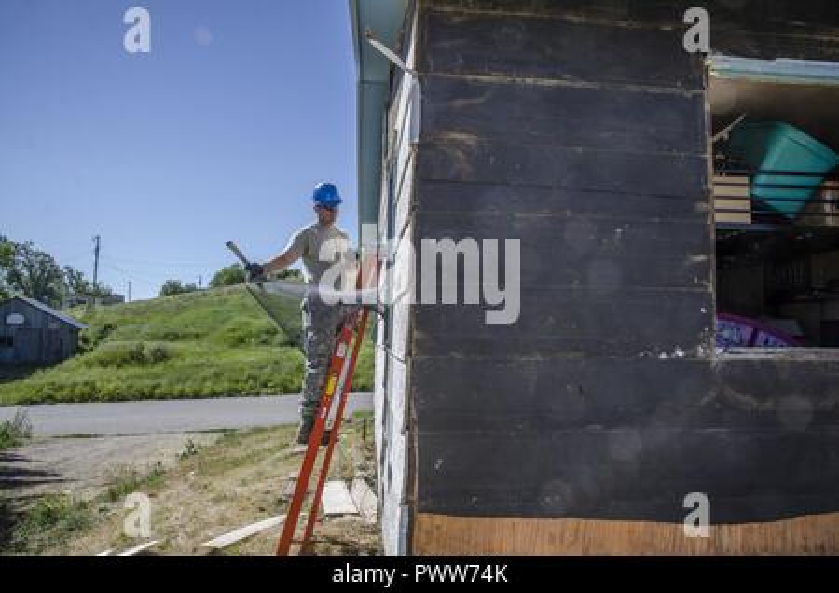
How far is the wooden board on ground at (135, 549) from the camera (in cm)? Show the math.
Endpoints: (118, 555), (159, 540)
Actual span ≈ 30.0 cm
Apparent span = sqrt((159 - 118)^2 + (555 - 540)^2) = 44 px
Focal length ≈ 540 px
Depth = focal length * actual span / apparent span = 540 * 30.0 / 44 = 368.2 cm
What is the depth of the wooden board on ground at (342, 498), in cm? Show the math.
Endpoints: (321, 508), (357, 508)
Actual span ≈ 29.9 cm
Apparent span = 357 - 321 = 36 px
Depth = focal length * actual span / apparent span = 540 * 29.9 / 36 = 448.5 cm
